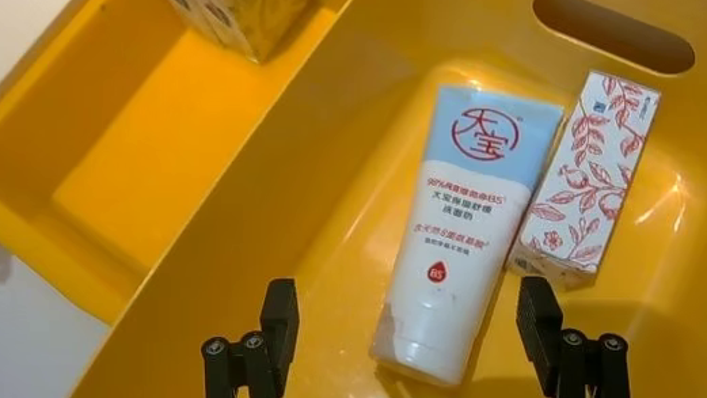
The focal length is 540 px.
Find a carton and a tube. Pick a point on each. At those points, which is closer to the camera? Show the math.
Carton: pixel (586, 173), depth ≈ 24.6 cm
Tube: pixel (462, 228), depth ≈ 27.2 cm
Comparison: 24.6 < 27.2
Closer to the camera: carton
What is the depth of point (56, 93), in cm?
32.2
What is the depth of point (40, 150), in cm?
33.1
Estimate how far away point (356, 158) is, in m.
0.311
